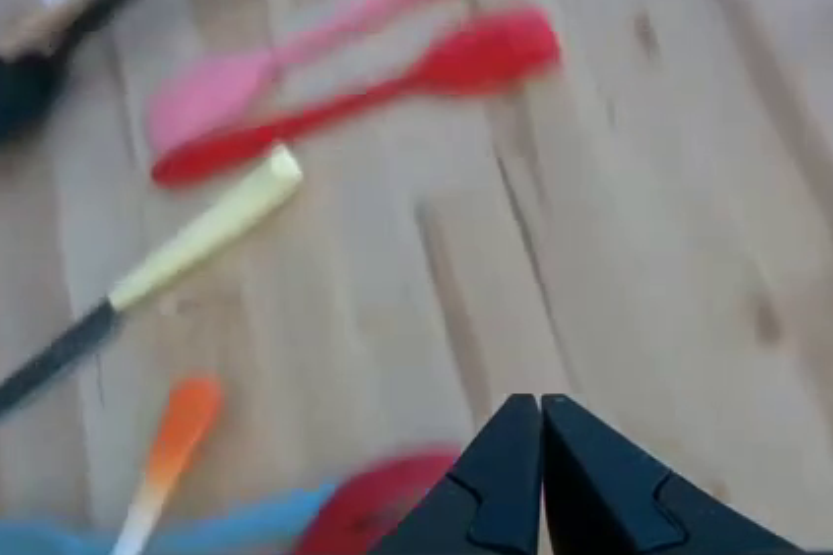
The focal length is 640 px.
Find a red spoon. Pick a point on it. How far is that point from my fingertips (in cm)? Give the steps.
Where the fingertips would meet: at (551, 429), depth ≈ 10.9 cm
Red spoon: at (503, 46), depth ≈ 30.0 cm
Forward = object depth - fingertip depth = 30.0 - 10.9 = 19.1 cm
Right of the fingertips ≈ -0.4 cm
Down from the fingertips ≈ -14.7 cm
Straight-line distance = √(forward² + right² + down²) = √(19.1² + (-0.4)² + (-14.7)²) = 24.1 cm
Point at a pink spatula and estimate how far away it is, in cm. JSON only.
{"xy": [201, 97], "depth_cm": 32.3}
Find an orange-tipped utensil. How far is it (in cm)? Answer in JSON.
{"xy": [192, 410], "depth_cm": 27.0}
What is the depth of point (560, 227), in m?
0.282
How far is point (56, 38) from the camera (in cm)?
34.0
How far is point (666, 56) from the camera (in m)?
0.292
